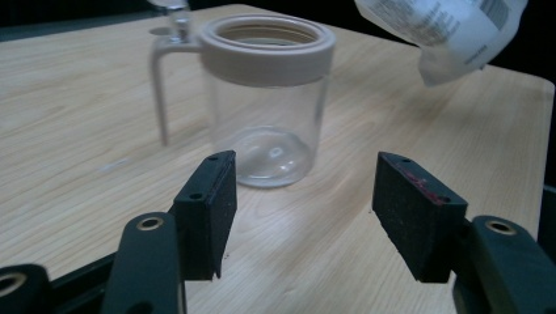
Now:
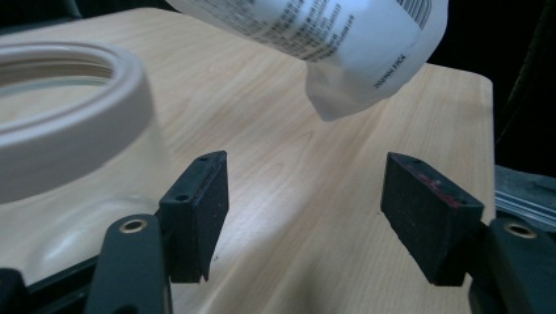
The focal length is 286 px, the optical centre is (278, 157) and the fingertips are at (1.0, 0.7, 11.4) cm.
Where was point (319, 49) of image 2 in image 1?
[437, 39]
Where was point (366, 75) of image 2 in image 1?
[461, 56]
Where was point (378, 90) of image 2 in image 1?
[466, 66]
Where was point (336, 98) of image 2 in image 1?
[437, 71]
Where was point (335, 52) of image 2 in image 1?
[445, 41]
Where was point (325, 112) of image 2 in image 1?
[428, 80]
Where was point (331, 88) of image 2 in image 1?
[437, 63]
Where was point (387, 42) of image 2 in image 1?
[477, 37]
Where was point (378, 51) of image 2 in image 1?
[470, 43]
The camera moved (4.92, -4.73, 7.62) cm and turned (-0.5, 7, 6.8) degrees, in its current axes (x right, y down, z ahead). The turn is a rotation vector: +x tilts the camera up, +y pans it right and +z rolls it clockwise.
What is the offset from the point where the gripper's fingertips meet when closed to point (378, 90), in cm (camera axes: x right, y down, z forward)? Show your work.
In image 1: (466, 66)
Lens distortion: small
Corrected for the turn = (466, 66) rotated by (0.5, -7, -6.8) degrees = (409, 51)
Shift in y = 51 - 90 = -39 px
Pixels from centre = 51 - 157 = -106 px
Depth = (focal length * move down - pixels from centre * move ahead) / shift = (286 * (-4.73) - (-106) * 7.62) / (-39) = (-1352.78 - (-807.72)) / (-39) = -545.06 / (-39) = 14.0 cm
Right of the camera = (x - centre x) * depth / focal length = (378 - 278) * 14.0 / 286 = 4.9 cm
Down from the camera = (y - centre y) * depth / focal length = (90 - 157) * 14.0 / 286 = -3.3 cm
Offset = (right, down, depth) - fingertips = (4.9, -3.3, 14.0) - (1.0, 0.7, 11.4) = (3.9, -4.0, 2.6) cm
Would the fingertips close on that exact spot? no
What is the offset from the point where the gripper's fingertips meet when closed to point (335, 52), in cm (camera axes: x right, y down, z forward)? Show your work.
In image 1: (445, 41)
Lens distortion: too large to triangulate
Estimated depth ≈ 12.5 cm
Right of the camera = (x - centre x) * depth / focal length = (335 - 278) * 12.5 / 286 = 2.5 cm
Down from the camera = (y - centre y) * depth / focal length = (52 - 157) * 12.5 / 286 = -4.6 cm
Offset = (right, down, depth) - fingertips = (2.5, -4.6, 12.5) - (1.0, 0.7, 11.4) = (1.5, -5.3, 1.1) cm
Would the fingertips close on that exact spot? no
